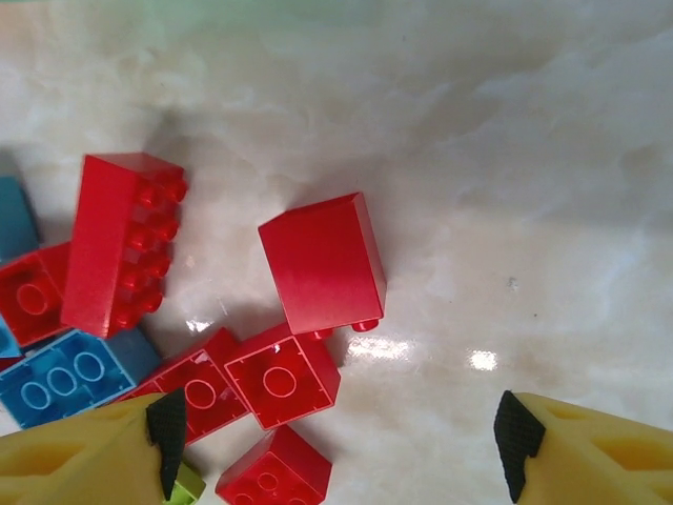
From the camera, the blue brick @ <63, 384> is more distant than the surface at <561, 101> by 0.035 metres.
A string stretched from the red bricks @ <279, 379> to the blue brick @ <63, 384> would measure 0.095 metres.
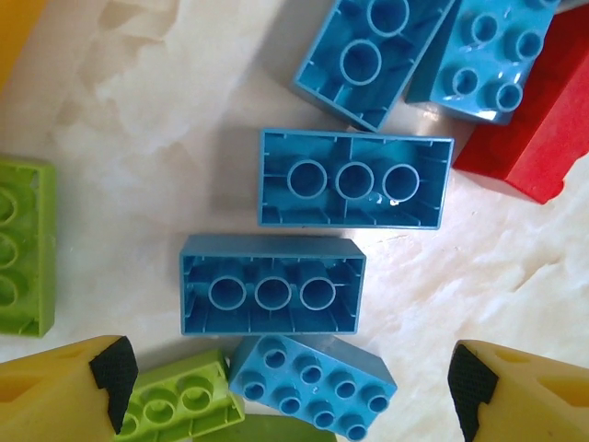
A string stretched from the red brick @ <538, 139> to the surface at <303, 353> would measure 0.110 metres.
